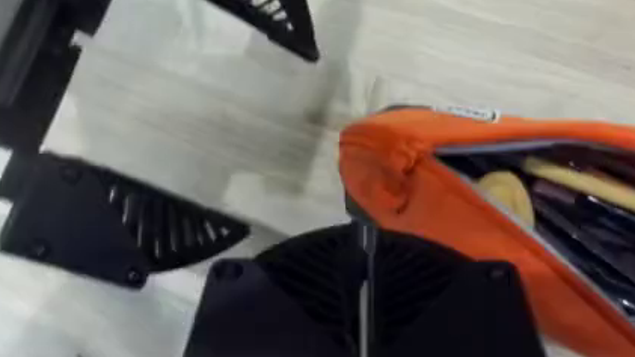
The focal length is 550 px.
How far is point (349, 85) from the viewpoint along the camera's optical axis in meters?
0.370

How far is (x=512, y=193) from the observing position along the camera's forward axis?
11.38 inches

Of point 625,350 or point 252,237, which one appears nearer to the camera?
point 625,350

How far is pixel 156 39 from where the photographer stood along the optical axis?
40.9cm

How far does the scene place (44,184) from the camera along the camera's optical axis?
0.212m

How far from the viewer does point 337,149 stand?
361mm

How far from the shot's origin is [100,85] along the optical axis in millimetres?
410

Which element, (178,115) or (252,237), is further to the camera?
(178,115)

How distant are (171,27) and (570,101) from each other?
0.918ft

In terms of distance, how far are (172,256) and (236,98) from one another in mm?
169

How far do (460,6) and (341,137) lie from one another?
0.140 metres

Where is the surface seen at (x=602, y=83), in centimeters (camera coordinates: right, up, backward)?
(17.8, 6.0, -33.4)

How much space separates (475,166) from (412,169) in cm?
5.4

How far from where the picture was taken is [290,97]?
377 mm

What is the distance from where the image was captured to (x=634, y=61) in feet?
1.091

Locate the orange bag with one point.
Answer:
(578, 271)

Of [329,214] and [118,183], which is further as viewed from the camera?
[329,214]

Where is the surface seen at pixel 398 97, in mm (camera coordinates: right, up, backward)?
(54, 54, -360)
